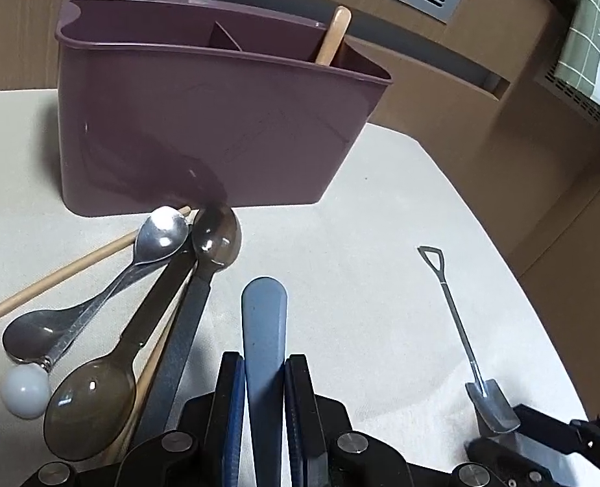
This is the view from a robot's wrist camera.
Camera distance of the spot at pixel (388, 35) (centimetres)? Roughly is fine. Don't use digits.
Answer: thirty-six centimetres
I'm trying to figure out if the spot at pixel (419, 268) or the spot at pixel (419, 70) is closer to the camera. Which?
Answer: the spot at pixel (419, 268)
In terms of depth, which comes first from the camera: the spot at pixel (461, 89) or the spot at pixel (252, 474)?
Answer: the spot at pixel (252, 474)
